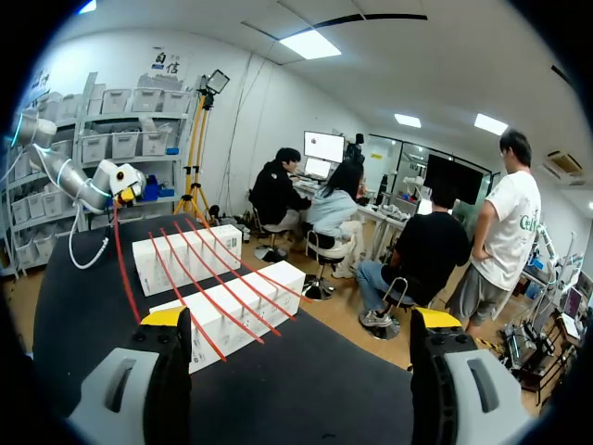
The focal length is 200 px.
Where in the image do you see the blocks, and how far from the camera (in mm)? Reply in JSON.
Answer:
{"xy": [231, 311], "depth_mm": 241}

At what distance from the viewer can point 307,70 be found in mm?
2584

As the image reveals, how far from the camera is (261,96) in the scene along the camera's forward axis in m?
2.49

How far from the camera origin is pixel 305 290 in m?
1.64

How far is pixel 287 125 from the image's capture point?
3.11m

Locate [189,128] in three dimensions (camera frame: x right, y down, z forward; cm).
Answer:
(-113.5, -99.5, 155.8)

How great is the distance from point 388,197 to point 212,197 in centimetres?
379.2

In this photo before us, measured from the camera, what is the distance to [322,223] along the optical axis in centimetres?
126.1

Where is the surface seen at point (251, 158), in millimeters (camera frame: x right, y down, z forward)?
(-774, -1063, 2827)

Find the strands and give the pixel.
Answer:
[208, 297]

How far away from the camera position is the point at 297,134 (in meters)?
3.37

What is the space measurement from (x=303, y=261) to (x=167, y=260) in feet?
6.09

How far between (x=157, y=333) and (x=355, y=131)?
18.521ft

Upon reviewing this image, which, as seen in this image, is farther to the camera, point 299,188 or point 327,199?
point 299,188

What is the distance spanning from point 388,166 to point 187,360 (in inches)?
228.57

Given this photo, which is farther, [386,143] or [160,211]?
[386,143]

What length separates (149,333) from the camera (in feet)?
0.20

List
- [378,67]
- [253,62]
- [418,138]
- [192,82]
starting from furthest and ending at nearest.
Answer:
1. [418,138]
2. [253,62]
3. [378,67]
4. [192,82]

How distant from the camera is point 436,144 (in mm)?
4169
